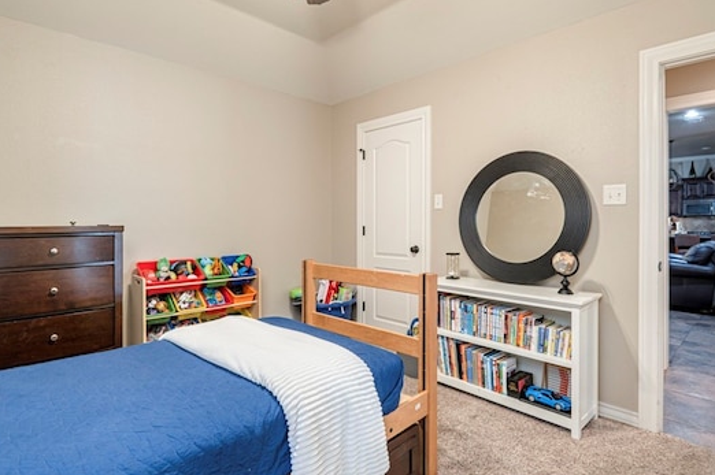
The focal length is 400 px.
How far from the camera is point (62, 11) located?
101 inches

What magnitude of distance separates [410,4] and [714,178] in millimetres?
9163

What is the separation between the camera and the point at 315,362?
4.64 feet

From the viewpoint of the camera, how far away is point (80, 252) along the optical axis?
7.96 feet

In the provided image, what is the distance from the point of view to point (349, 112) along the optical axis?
4.09 m

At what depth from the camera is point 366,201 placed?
13.0 feet

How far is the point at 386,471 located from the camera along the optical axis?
4.94ft

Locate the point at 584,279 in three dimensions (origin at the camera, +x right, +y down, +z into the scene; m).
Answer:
(1.42, 0.26, 2.48)

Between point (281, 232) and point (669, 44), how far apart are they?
3209mm

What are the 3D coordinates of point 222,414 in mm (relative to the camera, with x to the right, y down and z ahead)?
(-380, 497, 1171)

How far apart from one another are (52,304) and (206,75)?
6.72 feet

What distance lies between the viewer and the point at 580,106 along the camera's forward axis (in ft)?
8.03

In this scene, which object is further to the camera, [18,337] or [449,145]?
[449,145]

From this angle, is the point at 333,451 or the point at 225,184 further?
the point at 225,184

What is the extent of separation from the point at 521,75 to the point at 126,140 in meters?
2.89

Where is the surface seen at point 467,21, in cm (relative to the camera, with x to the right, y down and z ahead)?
(78, -153, 274)

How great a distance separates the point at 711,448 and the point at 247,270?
3137mm

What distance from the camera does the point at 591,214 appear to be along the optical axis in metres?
2.42

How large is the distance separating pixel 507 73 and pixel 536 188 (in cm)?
86

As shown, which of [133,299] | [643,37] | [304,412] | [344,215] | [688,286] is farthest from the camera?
[688,286]

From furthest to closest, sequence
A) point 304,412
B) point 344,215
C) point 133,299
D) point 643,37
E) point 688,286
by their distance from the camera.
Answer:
point 688,286 → point 344,215 → point 133,299 → point 643,37 → point 304,412

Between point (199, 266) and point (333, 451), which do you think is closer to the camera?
point (333, 451)

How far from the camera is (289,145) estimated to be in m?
3.95
